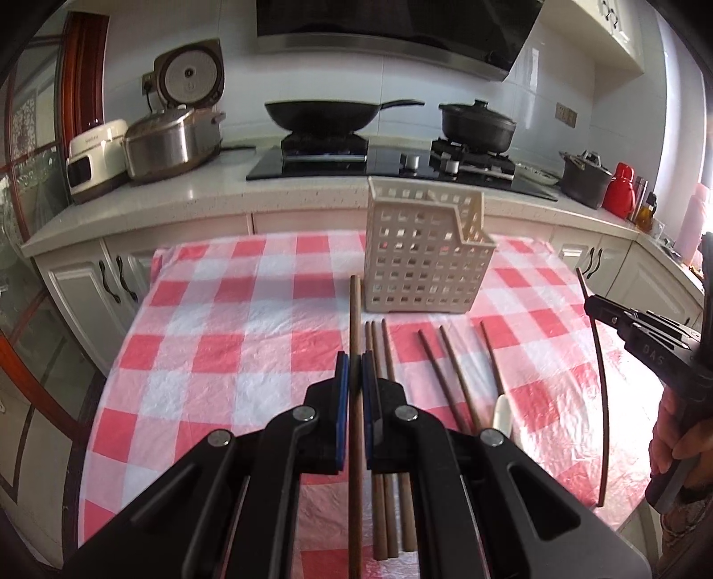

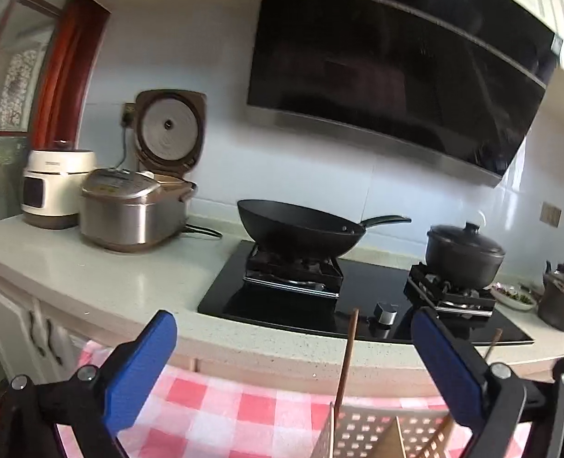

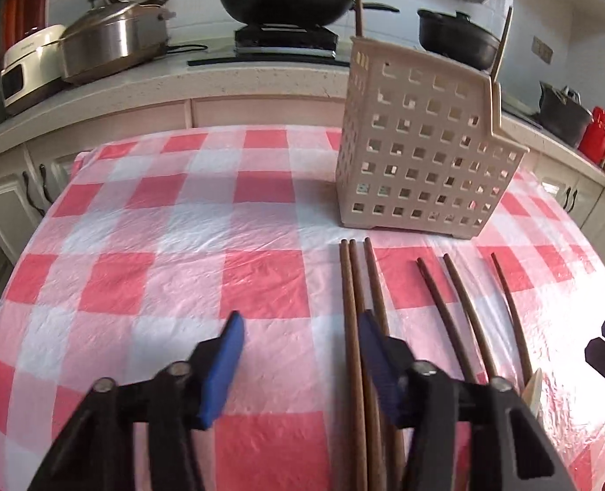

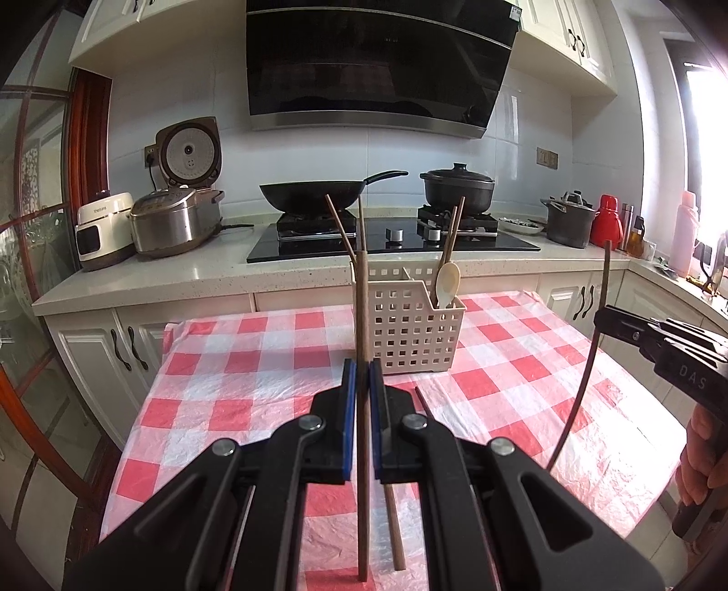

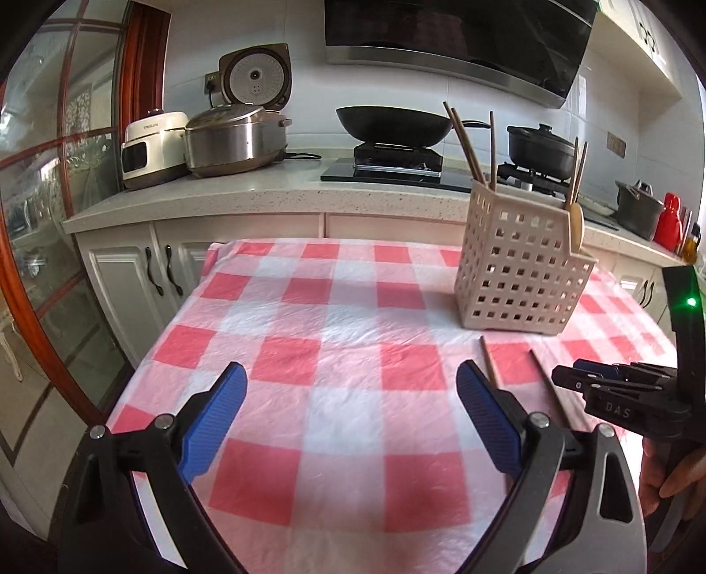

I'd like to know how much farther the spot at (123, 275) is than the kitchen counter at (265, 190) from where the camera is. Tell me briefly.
The spot at (123, 275) is farther by 11.6 centimeters.
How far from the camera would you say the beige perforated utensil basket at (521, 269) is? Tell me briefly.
Roughly 23.3 centimeters from the viewpoint.
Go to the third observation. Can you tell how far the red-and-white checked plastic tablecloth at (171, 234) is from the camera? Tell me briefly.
Depth: 20.3 centimeters.
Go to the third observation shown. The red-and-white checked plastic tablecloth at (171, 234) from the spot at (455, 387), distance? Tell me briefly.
That's roughly 21.3 centimeters.
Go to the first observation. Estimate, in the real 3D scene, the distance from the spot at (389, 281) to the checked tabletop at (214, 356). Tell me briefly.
Straight line: 21.6 centimeters.
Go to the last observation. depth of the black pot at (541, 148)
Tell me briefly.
Somewhere near 53.0 centimeters.
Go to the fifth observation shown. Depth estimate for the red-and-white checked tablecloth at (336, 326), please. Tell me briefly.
Its depth is about 27.9 centimeters.
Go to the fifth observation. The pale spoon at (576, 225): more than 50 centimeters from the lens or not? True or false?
False.
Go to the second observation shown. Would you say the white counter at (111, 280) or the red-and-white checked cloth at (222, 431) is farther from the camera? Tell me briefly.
Probably the white counter.
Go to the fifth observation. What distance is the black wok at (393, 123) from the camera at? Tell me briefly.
The black wok at (393, 123) sits about 52.3 centimeters away.
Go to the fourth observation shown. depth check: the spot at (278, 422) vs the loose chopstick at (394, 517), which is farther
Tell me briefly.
It would be the spot at (278, 422).
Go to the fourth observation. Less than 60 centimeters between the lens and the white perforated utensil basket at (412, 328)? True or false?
True.
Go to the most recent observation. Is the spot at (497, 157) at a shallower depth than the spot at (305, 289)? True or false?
False.
